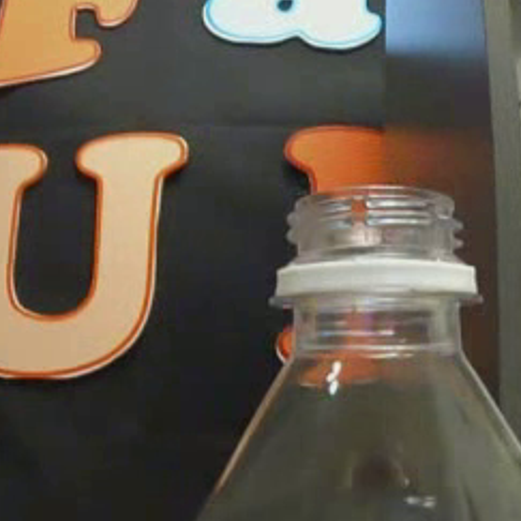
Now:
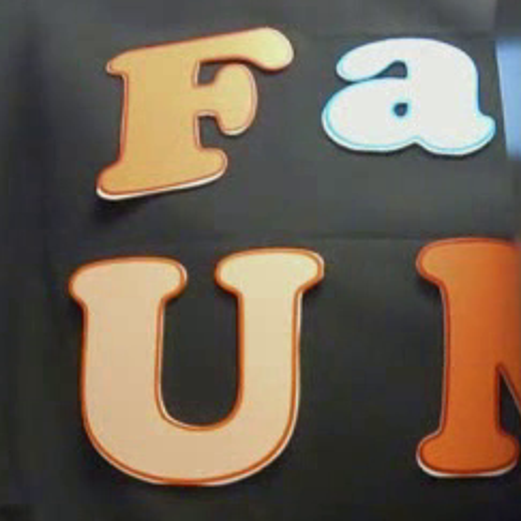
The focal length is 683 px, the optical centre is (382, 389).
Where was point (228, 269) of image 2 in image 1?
[89, 153]
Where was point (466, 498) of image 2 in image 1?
hidden
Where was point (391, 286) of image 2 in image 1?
[256, 172]
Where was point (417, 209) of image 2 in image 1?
[290, 98]
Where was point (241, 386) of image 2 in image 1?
[95, 274]
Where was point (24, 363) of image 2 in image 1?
out of view
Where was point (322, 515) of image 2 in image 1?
[173, 412]
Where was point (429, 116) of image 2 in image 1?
[314, 12]
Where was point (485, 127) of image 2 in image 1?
[370, 24]
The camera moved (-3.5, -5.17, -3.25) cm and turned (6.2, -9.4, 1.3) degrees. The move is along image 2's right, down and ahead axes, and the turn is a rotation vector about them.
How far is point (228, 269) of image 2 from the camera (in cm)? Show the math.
Match in image 1: (89, 153)
Lens distortion: too large to triangulate
Estimated depth ~ 78.7 cm
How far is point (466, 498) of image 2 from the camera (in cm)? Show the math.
Match in image 1: hidden, so can't triangulate
Estimated depth ~ 74.3 cm
